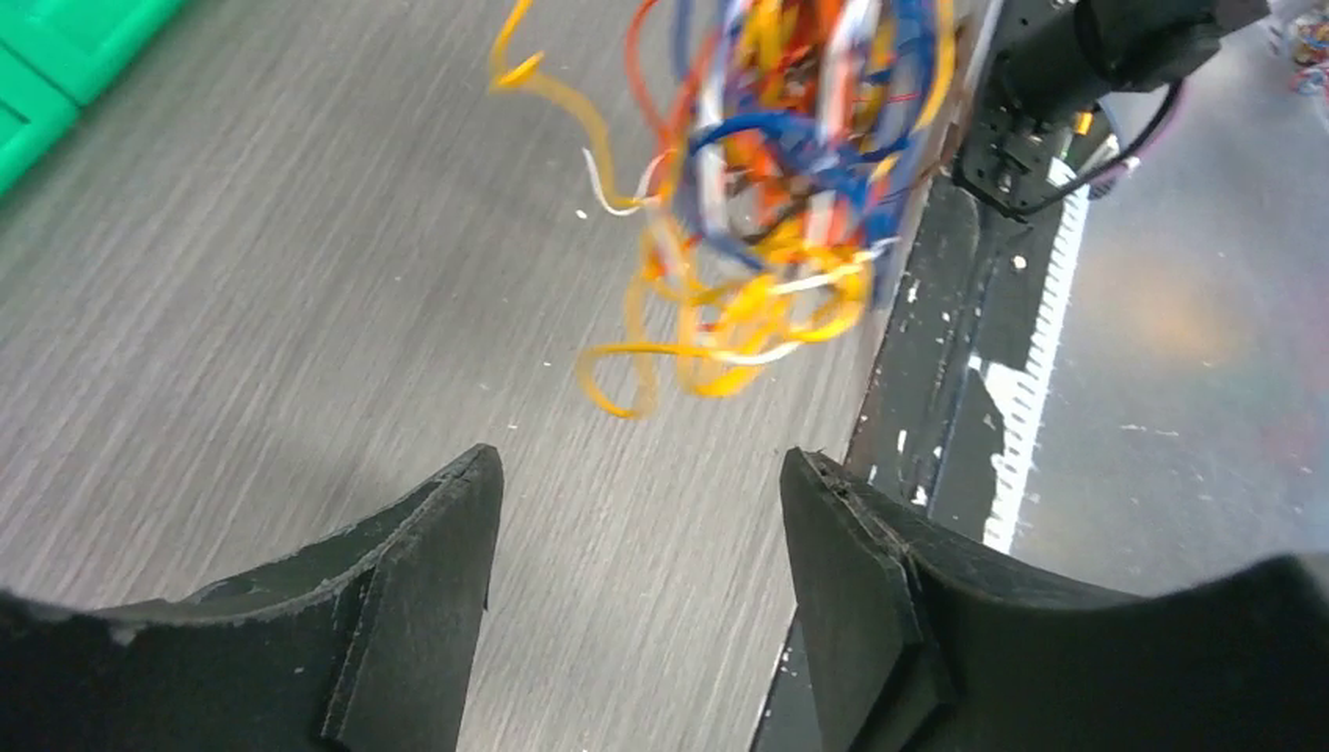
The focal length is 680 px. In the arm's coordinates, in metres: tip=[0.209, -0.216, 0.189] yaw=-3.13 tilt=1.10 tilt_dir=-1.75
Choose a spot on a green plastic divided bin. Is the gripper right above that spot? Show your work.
Green plastic divided bin: at (71, 39)
Where the gripper would land: (521, 488)
Error right in the image ≈ -0.176 m
Error up in the image ≈ 0.157 m
Image right, in the arm's axes = (cos(yaw), sin(yaw)) = (cos(-3.13), sin(-3.13)) = (-1.000, -0.012)
Image up, in the arm's axes = (-sin(yaw), cos(yaw)) = (0.012, -1.000)
Move = error right × image right + error up × image up = -0.176 × (-1.000, -0.012) + 0.157 × (0.012, -1.000) = (0.178, -0.155) m
New position = tip + move = (0.209, -0.216) + (0.178, -0.155) = (0.387, -0.371) m
Distance to move = √(0.178² + (-0.155)²) = 0.236 m
Lined up (within 0.02 m)? 0.236 ≥ 0.02, so no
